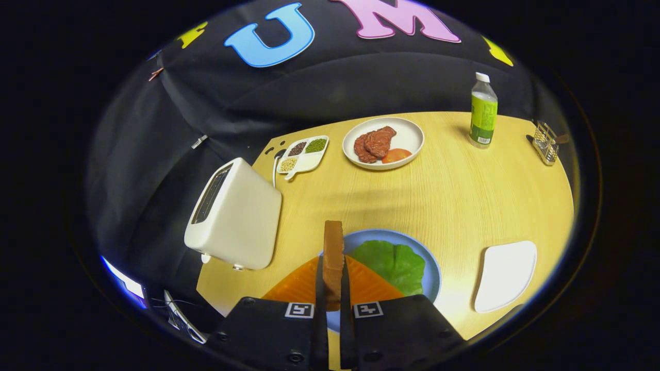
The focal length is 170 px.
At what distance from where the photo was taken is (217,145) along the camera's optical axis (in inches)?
28.06

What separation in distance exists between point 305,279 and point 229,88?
0.79m

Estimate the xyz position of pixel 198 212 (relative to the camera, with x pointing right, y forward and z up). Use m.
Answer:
(-0.259, 0.246, -0.043)

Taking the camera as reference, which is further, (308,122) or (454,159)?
(308,122)

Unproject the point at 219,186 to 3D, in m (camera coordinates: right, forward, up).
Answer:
(-0.213, 0.263, 0.013)

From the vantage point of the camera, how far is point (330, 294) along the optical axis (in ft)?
0.30

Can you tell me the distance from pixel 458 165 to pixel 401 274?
0.27m

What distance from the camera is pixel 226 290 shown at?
268 mm

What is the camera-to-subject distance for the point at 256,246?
0.26m

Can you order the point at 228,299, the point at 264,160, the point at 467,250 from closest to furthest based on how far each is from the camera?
the point at 467,250 → the point at 228,299 → the point at 264,160

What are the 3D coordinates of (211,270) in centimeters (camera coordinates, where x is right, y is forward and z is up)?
(-33.6, 32.1, -24.5)

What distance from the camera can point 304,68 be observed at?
395mm

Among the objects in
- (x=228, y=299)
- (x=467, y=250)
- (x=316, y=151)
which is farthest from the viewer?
(x=316, y=151)

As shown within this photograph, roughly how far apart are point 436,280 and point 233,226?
308 millimetres

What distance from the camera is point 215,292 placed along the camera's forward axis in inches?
10.61

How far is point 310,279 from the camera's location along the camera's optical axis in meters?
0.10

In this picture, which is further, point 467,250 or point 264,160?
point 264,160

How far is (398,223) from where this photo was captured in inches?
10.13

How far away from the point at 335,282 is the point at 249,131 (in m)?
0.82

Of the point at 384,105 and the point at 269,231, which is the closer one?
the point at 269,231

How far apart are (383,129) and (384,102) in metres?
0.17

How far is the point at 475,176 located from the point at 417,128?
0.20m

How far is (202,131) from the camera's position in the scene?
622 mm
